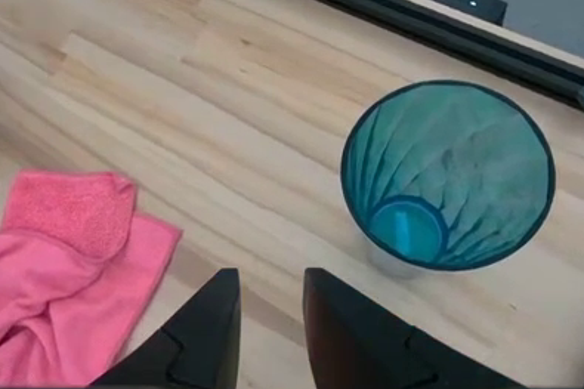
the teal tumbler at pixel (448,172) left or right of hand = Right
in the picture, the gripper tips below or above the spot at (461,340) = Above
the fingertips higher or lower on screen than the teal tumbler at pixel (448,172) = Lower
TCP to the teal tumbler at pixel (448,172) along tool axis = 8in
